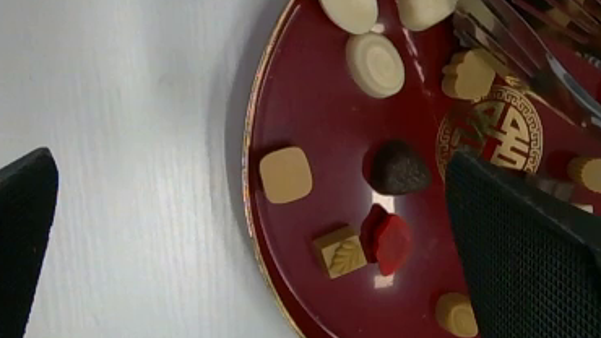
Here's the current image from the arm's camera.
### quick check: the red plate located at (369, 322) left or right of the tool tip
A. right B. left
A. right

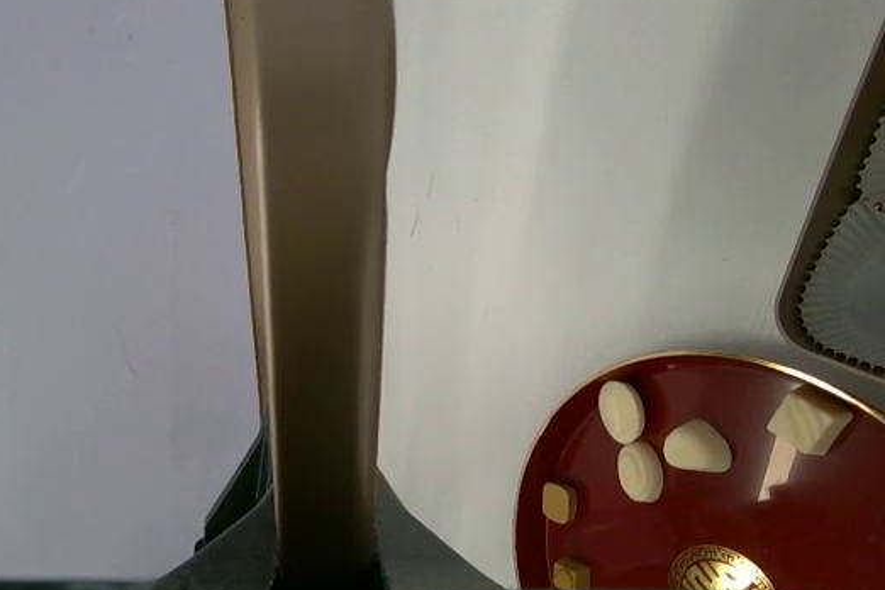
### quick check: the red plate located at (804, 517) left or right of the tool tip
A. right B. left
A. right

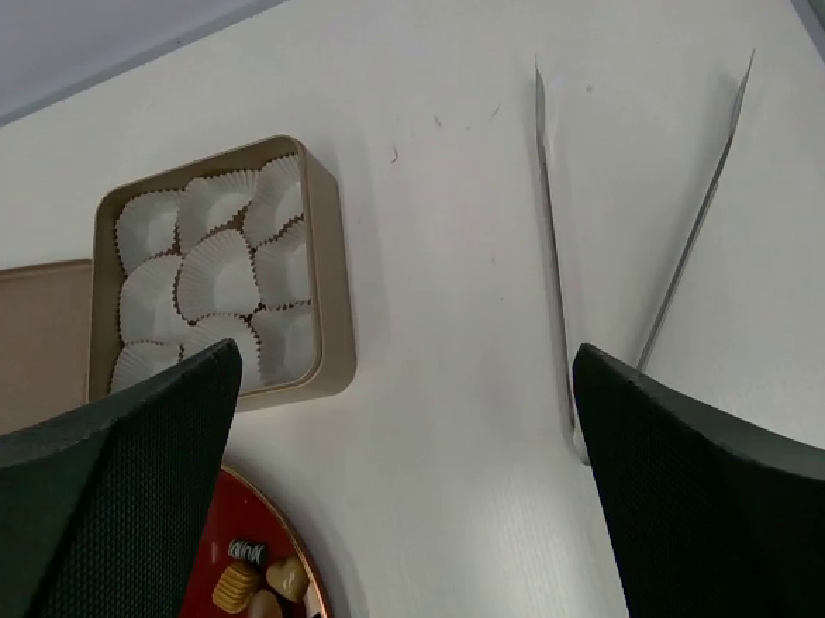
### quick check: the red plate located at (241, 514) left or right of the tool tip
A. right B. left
B. left

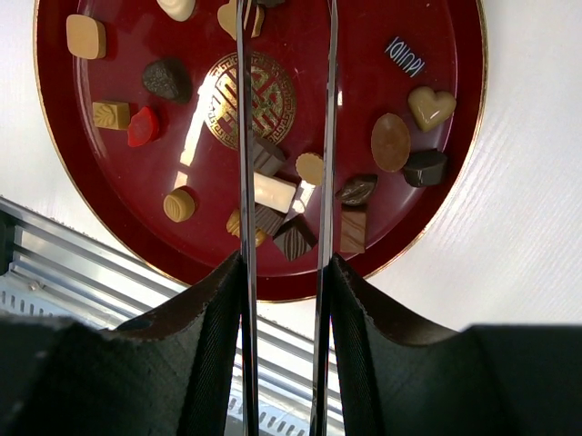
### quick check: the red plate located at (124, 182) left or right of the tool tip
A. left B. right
A. left

